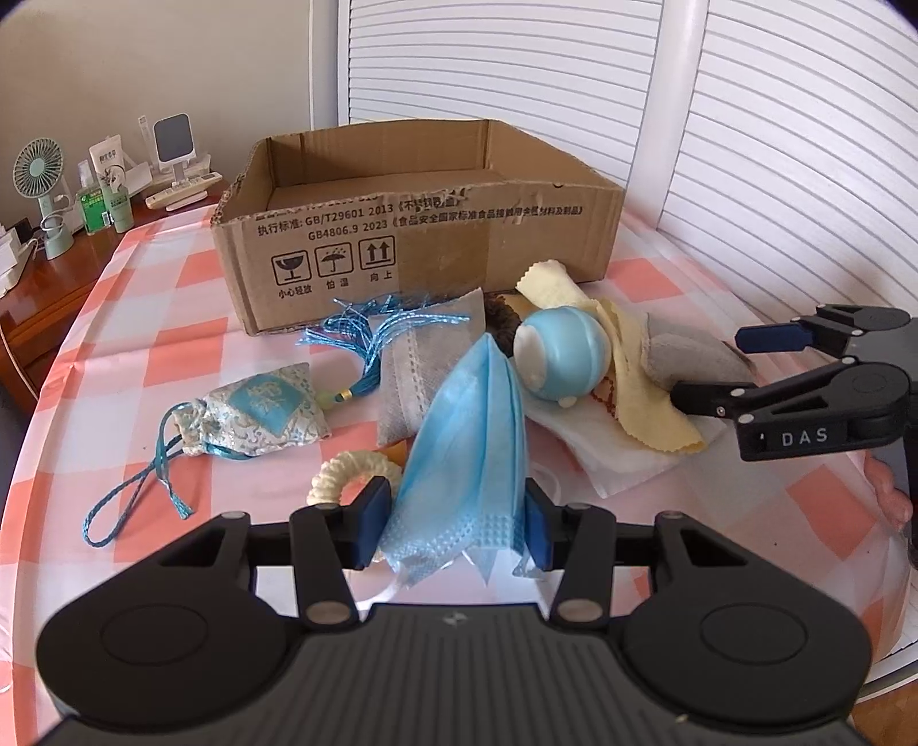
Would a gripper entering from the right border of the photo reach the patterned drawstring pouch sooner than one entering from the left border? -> no
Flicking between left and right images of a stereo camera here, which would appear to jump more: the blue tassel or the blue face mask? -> the blue face mask
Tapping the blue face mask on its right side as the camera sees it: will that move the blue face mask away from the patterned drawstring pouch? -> no
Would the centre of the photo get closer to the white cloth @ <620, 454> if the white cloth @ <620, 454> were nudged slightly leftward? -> yes
